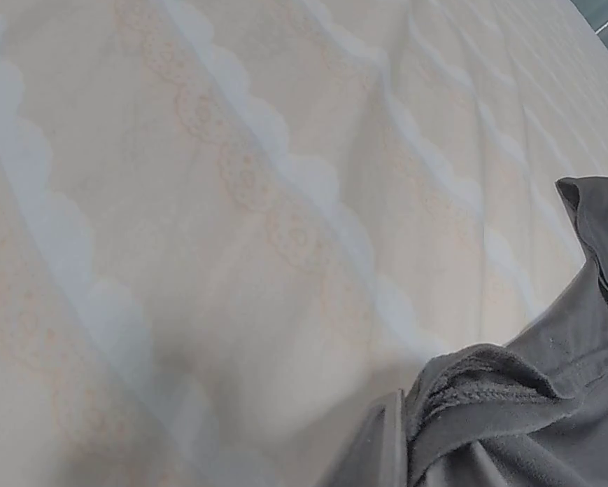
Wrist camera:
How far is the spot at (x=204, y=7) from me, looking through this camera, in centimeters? 14.4 centimeters.
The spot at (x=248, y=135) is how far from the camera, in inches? Approximately 5.1 inches.
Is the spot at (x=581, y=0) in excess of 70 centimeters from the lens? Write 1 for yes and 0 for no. 1
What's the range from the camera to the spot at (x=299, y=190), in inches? The depth is 5.1 inches.
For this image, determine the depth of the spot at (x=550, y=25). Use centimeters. It's roughly 43.9 centimeters from the lens.
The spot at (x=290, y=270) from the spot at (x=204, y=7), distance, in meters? 0.121 meters or so.
